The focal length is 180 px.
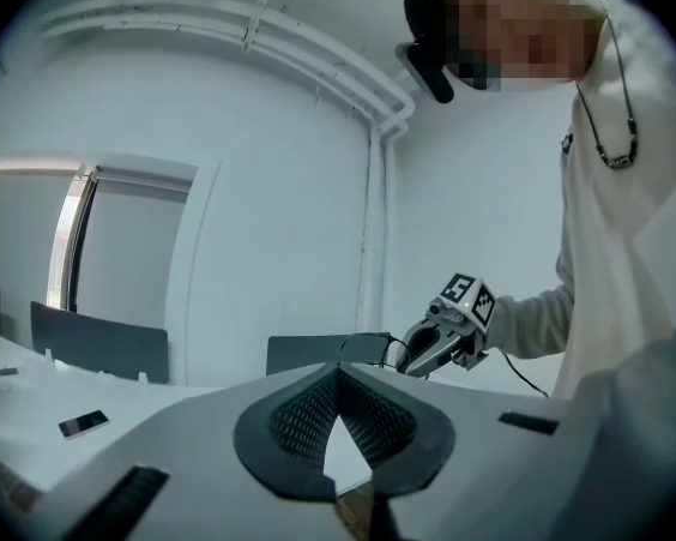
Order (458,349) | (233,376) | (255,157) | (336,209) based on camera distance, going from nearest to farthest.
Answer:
(458,349)
(233,376)
(255,157)
(336,209)

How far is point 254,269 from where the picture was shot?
2.850 ft

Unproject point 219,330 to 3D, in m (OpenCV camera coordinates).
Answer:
(-0.564, 0.284, 0.745)

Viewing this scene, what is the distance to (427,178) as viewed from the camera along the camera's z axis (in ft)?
4.147

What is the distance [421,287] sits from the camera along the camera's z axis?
1.176 metres

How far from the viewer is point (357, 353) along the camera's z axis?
3.328 feet

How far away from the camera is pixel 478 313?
225 mm

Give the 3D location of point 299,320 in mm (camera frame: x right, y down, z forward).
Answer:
(-219, 283, 977)

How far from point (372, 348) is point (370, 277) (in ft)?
1.541

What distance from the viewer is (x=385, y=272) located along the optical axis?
1.342m

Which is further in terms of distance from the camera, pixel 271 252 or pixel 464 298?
pixel 271 252

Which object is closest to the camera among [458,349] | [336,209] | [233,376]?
[458,349]

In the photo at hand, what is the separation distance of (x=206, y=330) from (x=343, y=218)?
3.409ft

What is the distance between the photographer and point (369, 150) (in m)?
1.424

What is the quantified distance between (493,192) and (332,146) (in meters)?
1.144

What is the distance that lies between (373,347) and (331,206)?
3.138 feet

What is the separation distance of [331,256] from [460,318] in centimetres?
93.6

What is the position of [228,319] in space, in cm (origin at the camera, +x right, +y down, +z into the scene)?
(-52.9, 23.5, 77.3)

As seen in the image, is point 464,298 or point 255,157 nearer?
point 464,298

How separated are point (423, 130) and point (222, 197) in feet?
5.675

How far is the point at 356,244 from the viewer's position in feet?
4.139

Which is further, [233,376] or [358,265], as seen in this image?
[358,265]

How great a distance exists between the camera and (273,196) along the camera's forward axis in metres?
0.954
